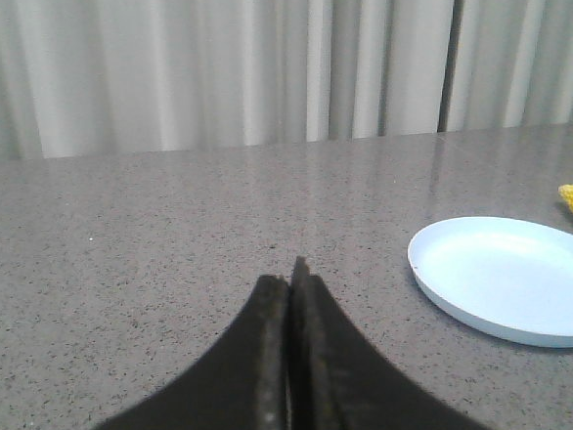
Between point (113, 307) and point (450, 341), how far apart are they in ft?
0.88

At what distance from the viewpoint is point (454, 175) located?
66.7 cm

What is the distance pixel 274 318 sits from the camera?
0.10 meters

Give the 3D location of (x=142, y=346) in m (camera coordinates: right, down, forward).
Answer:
(-0.106, 0.097, 0.360)

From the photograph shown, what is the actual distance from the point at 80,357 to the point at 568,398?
0.33 m

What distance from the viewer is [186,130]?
2.530 ft

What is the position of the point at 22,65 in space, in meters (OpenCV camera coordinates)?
(-0.378, -0.214, 0.692)

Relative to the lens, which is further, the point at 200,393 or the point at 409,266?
the point at 409,266

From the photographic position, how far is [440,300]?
386 mm

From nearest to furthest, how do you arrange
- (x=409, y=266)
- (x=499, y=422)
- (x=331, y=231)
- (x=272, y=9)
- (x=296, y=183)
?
(x=499, y=422) → (x=409, y=266) → (x=331, y=231) → (x=296, y=183) → (x=272, y=9)

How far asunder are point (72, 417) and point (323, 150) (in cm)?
55.5

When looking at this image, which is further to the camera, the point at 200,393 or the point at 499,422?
the point at 499,422

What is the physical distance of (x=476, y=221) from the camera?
0.50 m

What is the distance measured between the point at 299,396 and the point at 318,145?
0.72 meters

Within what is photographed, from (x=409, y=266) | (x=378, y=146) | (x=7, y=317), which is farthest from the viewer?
(x=378, y=146)

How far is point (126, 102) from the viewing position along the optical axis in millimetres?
742

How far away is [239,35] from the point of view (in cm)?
72.0

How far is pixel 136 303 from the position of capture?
16.06 inches

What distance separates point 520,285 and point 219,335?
26.3 cm

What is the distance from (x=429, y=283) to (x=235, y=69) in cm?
48.1

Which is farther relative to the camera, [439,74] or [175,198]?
[439,74]

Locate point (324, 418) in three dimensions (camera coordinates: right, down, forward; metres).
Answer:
(0.006, 0.030, 0.071)

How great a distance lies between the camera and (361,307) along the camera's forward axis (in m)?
0.40
